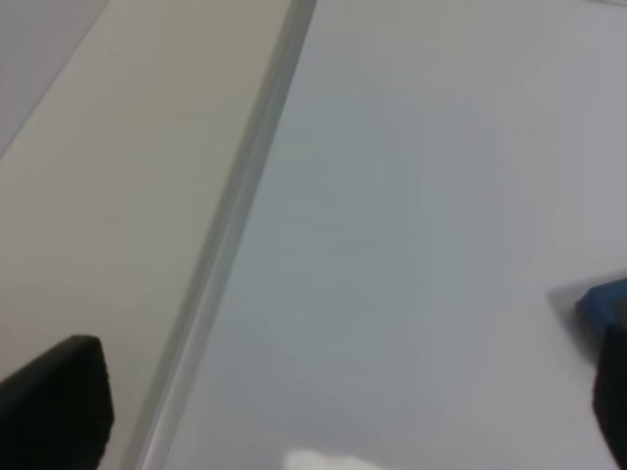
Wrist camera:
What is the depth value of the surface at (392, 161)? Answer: ~45.8 cm.
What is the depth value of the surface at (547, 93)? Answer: ~49.5 cm.
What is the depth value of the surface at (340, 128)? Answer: ~47.5 cm.
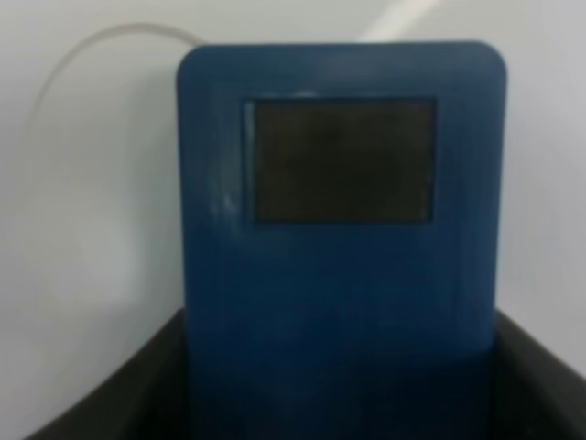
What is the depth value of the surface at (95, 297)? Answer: ~12.8 cm.
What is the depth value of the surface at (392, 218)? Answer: ~9.0 cm.
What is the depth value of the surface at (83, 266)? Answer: ~12.7 cm.
